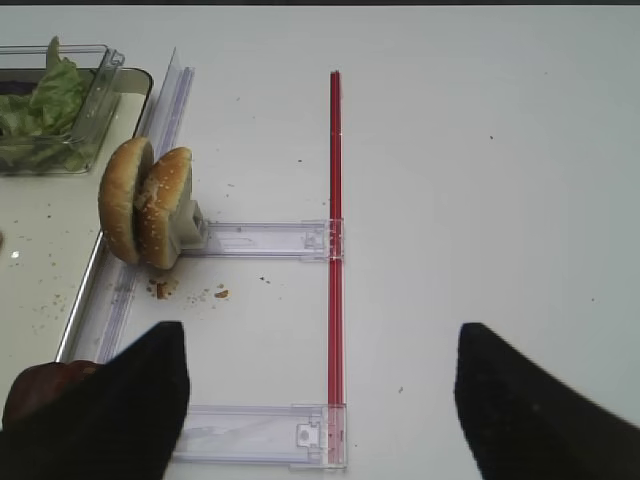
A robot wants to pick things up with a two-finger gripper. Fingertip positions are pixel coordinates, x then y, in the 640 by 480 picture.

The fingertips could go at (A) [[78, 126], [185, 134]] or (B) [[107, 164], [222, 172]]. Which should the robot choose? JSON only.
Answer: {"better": "B", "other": "misses"}

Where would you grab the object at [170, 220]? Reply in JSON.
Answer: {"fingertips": [[90, 192], [216, 195]]}

